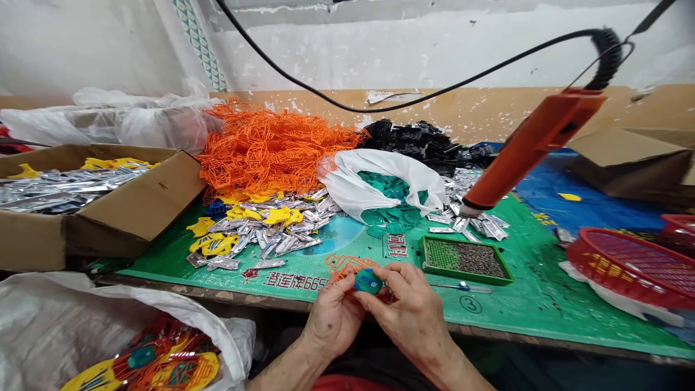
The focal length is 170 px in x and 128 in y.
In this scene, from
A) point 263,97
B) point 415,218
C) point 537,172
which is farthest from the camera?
point 263,97

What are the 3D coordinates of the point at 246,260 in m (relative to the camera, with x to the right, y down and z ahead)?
(-0.194, 0.172, 0.359)

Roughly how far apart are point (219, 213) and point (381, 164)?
0.499m

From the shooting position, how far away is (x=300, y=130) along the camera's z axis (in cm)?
60.6

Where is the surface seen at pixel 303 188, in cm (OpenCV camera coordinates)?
(-10.8, -3.7, 51.3)

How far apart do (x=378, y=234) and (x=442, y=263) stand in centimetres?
14.3

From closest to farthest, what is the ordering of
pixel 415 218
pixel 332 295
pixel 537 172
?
pixel 332 295
pixel 415 218
pixel 537 172

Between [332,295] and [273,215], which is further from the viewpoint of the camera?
[273,215]

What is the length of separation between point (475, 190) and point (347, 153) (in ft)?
1.343

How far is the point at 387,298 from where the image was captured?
0.782 feet

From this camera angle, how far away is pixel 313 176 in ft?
1.772

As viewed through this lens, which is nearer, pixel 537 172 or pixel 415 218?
pixel 415 218

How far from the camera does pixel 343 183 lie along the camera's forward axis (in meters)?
0.491

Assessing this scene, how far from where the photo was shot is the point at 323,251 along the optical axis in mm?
375

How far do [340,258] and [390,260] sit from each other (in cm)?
13.6

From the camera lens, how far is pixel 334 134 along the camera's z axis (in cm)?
63.0

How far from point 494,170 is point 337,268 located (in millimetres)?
286

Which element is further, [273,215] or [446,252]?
[273,215]

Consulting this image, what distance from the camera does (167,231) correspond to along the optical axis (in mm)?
439

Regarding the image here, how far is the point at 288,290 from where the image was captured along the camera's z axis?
30.4 cm

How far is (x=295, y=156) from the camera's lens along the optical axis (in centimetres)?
51.0

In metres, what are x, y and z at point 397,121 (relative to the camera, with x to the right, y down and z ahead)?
(0.262, -0.465, 0.785)

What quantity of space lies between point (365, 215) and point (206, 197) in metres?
0.461
